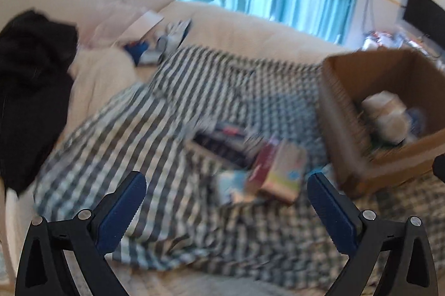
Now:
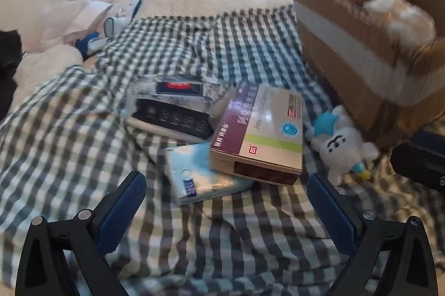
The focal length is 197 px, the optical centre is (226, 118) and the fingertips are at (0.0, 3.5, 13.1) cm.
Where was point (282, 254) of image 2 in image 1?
[275, 246]
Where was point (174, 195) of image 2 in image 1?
[217, 202]
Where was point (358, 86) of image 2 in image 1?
[342, 158]
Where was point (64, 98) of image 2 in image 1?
[143, 120]
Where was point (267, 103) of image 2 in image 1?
[284, 156]
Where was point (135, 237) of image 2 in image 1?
[191, 224]
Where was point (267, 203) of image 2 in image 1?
[271, 214]
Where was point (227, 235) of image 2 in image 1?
[243, 230]
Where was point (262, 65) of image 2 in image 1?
[285, 118]
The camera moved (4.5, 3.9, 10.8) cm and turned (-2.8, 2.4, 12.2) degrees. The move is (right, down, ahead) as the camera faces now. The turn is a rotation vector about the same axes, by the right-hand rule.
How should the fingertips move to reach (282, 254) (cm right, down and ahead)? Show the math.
Match in image 1: (275, 246)
Lens distortion: too large to triangulate
Depth ≈ 12.6 cm
Right of the camera ≈ 4.6 cm
Down from the camera ≈ 11.0 cm
Offset = (right, down, depth) − fingertips = (4.6, 11.0, 12.6) − (0.0, 3.5, 13.1) = (4.6, 7.5, -0.5) cm
Would closing now pinch that exact spot? no
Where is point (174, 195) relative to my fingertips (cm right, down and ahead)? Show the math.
Match in image 1: (217, 202)
Lens distortion: too large to triangulate
Depth ≈ 17.6 cm
Right of the camera ≈ -5.0 cm
Down from the camera ≈ 7.6 cm
Offset = (right, down, depth) − fingertips = (-5.0, 7.6, 17.6) − (0.0, 3.5, 13.1) = (-5.0, 4.1, 4.5) cm
Would closing now pinch that exact spot? no
